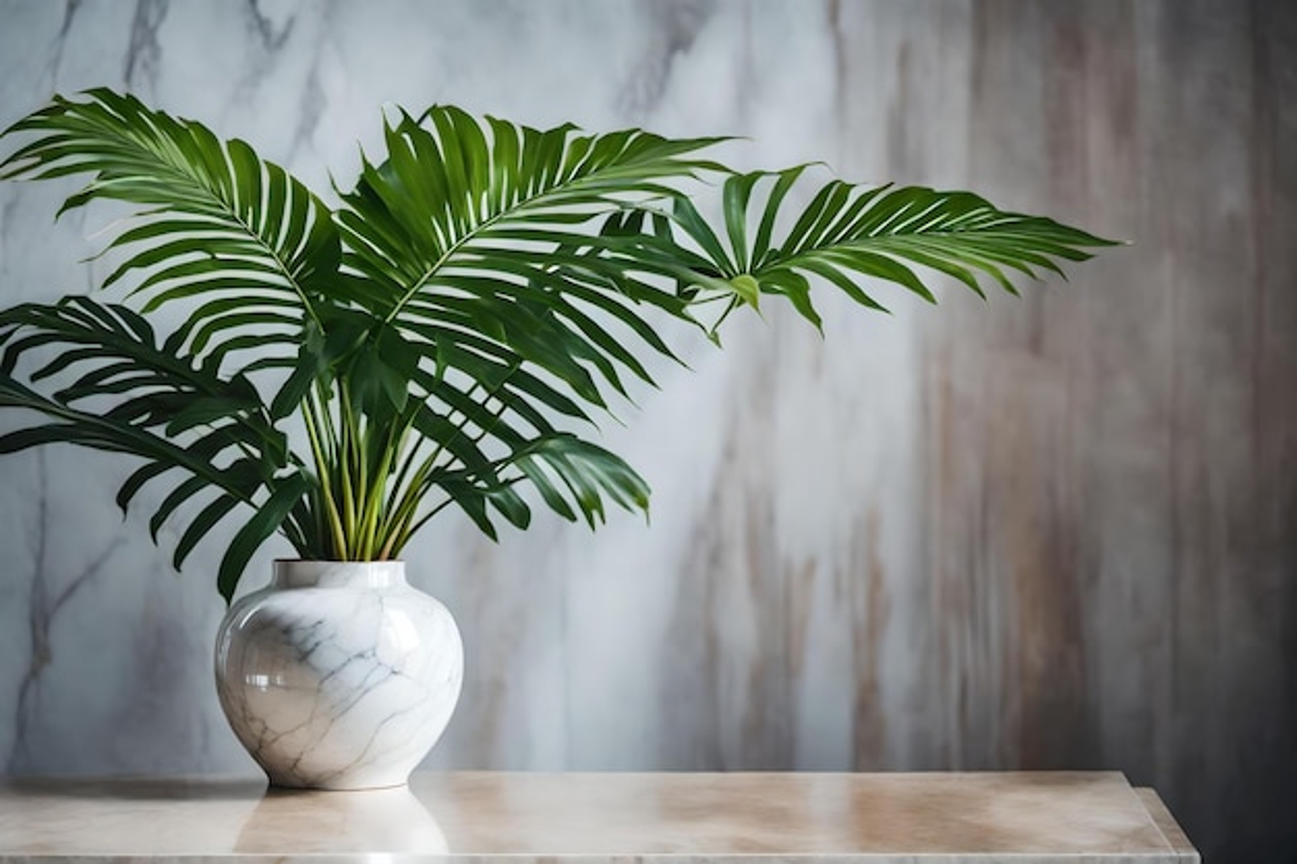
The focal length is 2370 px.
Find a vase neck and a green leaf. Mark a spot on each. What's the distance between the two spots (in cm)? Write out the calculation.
Vase neck: at (338, 574), depth: about 213.8 cm
Green leaf: at (257, 533), depth: about 206.5 cm
Gap in the image plane: about 7.3 cm
Depth gap = 213.8 - 206.5 = 7.3 cm
Distance = sqrt(gap in the image plane^2 + depth gap^2) = sqrt(7.3^2 + 7.3^2) = 10.3 cm
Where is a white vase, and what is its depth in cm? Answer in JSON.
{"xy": [338, 674], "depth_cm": 208.8}
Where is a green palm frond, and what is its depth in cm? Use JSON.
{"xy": [865, 241], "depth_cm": 215.1}
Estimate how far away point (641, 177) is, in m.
2.075
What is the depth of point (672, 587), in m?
2.440
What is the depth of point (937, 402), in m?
2.427
